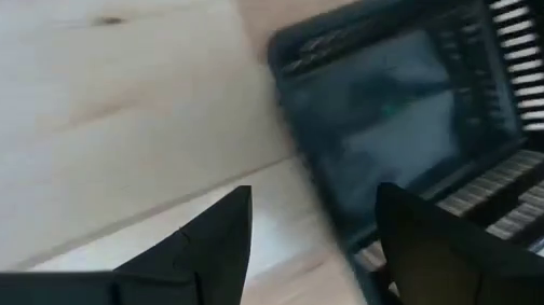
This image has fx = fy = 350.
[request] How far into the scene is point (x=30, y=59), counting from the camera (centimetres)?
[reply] 13.3
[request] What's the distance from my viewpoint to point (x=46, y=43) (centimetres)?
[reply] 13.5
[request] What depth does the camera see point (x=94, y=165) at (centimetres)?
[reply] 14.2
